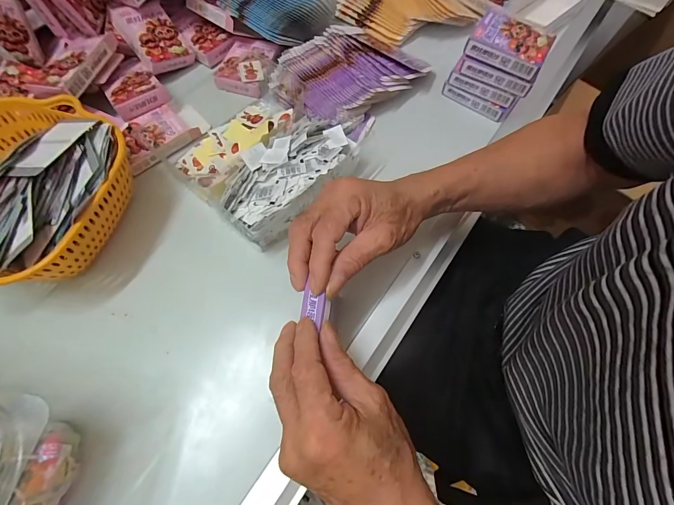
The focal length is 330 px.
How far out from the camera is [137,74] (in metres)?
0.450

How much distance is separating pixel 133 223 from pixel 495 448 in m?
0.480

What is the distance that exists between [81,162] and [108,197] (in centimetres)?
3.9

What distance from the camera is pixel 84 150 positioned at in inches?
12.99

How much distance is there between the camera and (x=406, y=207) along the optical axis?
0.279 m

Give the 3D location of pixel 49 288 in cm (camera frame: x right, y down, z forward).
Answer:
(-31.7, 3.9, 36.6)

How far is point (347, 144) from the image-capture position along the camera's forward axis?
39.2cm

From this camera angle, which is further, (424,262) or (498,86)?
(498,86)

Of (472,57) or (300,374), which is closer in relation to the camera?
(300,374)

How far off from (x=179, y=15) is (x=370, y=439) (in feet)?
2.180

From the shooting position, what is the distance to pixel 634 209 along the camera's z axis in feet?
0.793

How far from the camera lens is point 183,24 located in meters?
0.519

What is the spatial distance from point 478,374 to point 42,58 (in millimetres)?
715

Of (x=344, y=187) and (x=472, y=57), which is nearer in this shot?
(x=344, y=187)

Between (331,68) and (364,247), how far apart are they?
1.009 feet

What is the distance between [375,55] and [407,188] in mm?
273

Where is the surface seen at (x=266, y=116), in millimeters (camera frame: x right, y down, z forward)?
(-98, -190, 463)

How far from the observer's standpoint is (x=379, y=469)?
0.650ft

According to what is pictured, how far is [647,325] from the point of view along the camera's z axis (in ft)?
0.684

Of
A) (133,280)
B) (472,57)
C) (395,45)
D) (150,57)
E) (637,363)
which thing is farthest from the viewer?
(395,45)

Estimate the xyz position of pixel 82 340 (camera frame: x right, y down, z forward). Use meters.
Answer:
(-0.262, 0.090, 0.341)

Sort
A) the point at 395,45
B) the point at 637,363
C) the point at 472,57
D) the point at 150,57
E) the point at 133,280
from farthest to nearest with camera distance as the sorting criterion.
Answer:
1. the point at 395,45
2. the point at 150,57
3. the point at 472,57
4. the point at 133,280
5. the point at 637,363

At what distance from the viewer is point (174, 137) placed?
16.41 inches
